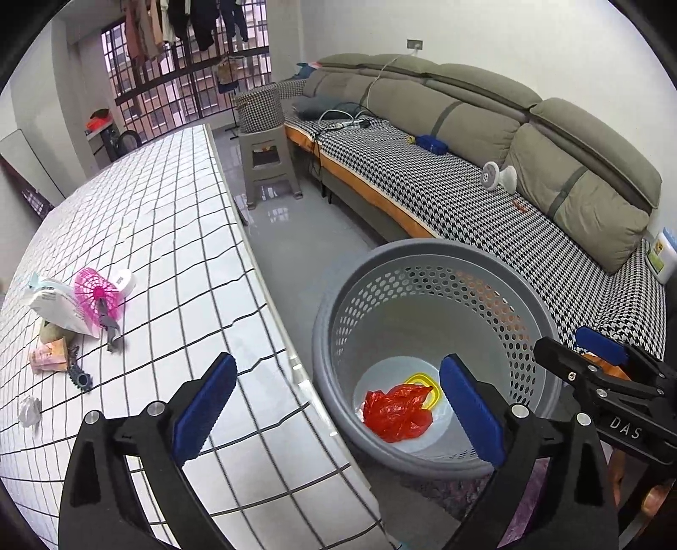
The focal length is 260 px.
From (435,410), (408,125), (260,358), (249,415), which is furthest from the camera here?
(408,125)

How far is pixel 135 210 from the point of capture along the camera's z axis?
0.348 meters

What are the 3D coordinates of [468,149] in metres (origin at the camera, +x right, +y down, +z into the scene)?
(0.641, -0.664, 1.044)

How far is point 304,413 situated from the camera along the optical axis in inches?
5.82

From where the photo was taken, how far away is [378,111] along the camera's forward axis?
4.735 ft

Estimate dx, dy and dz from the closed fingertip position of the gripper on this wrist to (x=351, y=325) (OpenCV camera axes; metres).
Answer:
(0.016, 0.017, 0.188)

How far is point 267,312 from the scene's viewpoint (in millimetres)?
205

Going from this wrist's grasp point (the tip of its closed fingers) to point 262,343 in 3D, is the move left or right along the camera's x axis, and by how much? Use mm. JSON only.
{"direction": "left", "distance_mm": 57}

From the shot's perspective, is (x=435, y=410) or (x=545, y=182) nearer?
(x=435, y=410)

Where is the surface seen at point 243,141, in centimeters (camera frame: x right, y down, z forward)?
(-55.7, -83.0, 129.0)

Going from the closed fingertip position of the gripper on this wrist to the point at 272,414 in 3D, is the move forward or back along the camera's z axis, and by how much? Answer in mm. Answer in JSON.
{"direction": "forward", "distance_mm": 25}

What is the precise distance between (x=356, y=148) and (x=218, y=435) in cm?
119.7

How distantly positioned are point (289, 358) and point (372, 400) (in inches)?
9.88

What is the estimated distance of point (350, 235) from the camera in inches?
54.59

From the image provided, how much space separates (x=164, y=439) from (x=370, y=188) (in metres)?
1.050

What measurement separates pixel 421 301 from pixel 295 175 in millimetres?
1459

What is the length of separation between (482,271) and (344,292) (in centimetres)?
18.2

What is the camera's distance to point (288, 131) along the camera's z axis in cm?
141.8

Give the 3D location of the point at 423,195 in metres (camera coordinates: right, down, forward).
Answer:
(0.287, -0.300, 0.818)

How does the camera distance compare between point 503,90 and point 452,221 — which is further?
point 503,90

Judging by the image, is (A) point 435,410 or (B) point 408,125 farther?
(B) point 408,125

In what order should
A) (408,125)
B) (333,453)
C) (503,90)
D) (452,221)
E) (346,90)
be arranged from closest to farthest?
(333,453) → (452,221) → (503,90) → (408,125) → (346,90)

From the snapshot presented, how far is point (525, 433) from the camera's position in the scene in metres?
0.051

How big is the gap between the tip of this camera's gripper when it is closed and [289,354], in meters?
0.064

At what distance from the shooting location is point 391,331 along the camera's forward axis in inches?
15.86

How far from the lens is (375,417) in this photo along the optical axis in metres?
0.351

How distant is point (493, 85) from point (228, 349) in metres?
1.576
